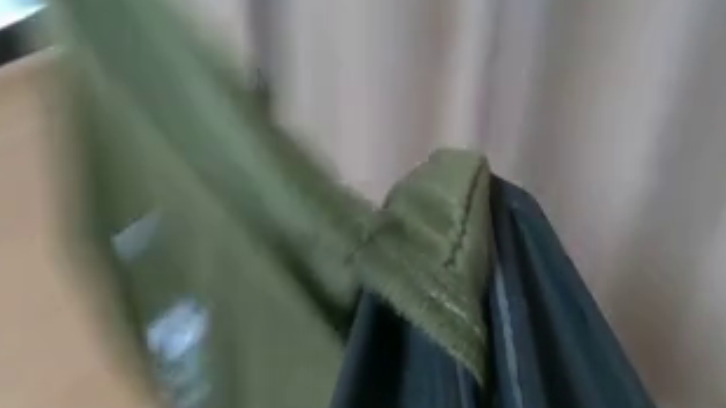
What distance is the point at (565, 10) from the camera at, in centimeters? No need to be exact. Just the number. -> 76
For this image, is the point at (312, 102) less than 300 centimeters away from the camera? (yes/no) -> yes
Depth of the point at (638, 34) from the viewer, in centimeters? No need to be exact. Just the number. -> 71
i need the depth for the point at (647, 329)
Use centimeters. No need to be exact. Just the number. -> 92
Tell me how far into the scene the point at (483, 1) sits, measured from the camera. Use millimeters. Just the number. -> 808
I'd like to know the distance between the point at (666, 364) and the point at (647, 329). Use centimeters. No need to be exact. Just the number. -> 5
